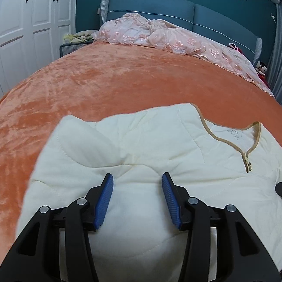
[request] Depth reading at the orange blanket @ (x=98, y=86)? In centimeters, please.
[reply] 27.9
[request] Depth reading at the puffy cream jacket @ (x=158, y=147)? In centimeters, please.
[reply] 15.3
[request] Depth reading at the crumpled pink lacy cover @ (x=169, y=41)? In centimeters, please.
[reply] 75.1
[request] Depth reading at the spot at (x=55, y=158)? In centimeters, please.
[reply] 11.4
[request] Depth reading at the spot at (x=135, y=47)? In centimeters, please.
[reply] 72.1
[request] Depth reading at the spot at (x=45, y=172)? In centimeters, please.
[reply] 10.2
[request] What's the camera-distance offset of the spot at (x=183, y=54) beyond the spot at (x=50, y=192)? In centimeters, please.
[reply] 65.4
